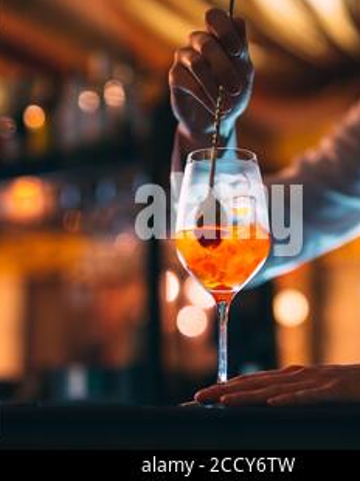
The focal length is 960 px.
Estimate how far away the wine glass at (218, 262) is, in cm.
117.7
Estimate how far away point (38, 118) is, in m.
3.746
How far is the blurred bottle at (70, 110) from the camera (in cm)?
358.4
